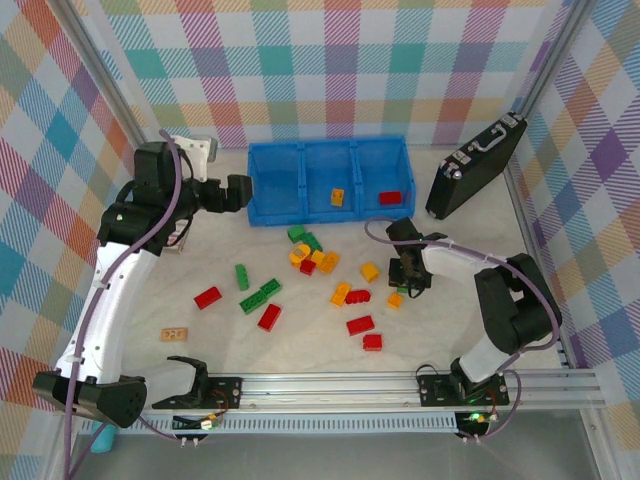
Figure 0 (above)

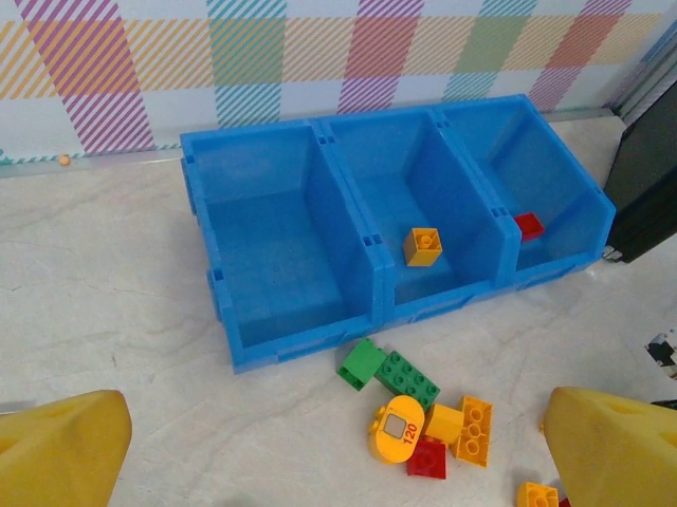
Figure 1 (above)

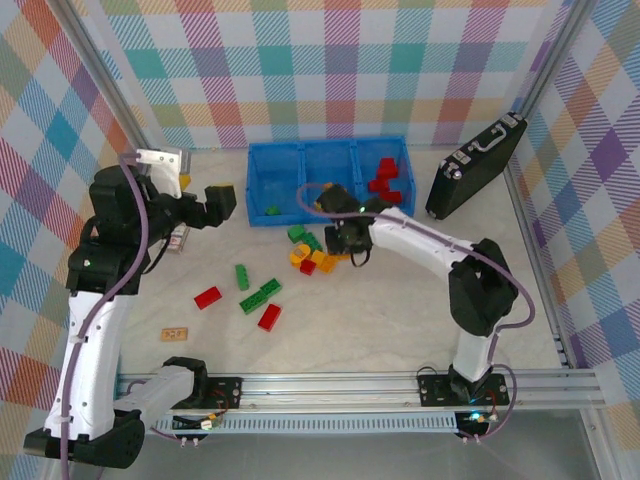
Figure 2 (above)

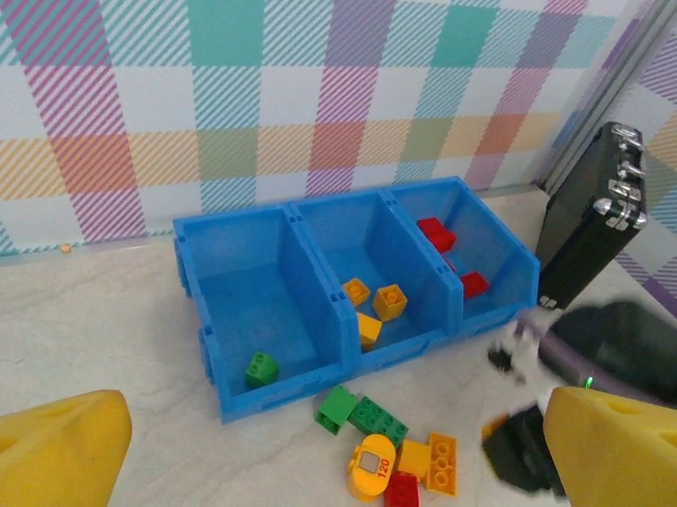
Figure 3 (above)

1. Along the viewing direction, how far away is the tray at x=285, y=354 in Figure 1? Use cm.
41.4 cm
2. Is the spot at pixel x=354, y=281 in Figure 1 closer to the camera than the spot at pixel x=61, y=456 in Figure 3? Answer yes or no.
No
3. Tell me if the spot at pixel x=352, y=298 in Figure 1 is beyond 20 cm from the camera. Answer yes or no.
Yes
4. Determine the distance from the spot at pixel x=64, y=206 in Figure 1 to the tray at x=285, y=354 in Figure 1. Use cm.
32.4 cm
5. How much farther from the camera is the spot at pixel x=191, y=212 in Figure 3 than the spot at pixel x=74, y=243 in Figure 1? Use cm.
19.4 cm
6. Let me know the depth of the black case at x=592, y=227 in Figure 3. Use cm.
54.8 cm
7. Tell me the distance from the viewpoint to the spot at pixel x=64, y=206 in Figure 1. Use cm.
49.0 cm
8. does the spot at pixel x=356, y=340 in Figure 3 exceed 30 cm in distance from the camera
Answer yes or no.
Yes
